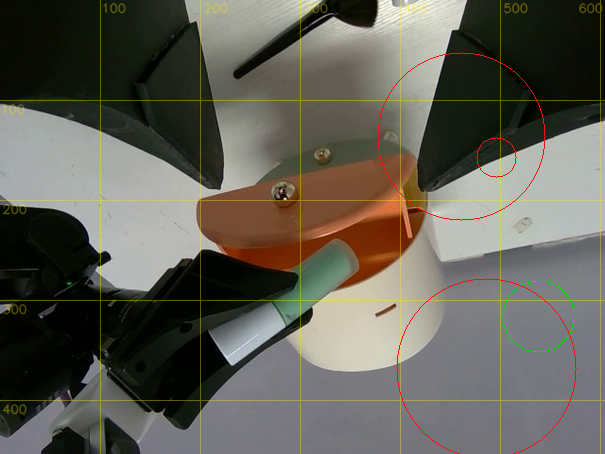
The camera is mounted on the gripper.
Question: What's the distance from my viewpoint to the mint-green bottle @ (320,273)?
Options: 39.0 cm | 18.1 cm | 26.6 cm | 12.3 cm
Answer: 26.6 cm

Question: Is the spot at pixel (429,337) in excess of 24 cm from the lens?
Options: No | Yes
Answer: Yes

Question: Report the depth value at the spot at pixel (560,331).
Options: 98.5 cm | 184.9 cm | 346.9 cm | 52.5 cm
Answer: 52.5 cm

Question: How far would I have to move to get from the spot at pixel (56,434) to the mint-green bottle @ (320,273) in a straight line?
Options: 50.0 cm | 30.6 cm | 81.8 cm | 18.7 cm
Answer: 18.7 cm

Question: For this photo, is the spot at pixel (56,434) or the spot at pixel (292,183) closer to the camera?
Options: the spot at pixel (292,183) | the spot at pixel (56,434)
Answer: the spot at pixel (56,434)

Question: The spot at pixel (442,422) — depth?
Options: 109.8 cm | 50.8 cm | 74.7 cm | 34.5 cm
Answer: 50.8 cm

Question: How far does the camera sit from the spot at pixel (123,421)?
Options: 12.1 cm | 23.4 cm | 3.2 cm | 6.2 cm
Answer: 23.4 cm

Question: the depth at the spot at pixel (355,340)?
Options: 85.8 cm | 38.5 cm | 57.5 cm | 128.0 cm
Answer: 38.5 cm

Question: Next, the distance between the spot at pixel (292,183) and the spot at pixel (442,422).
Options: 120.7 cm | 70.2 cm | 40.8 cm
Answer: 40.8 cm

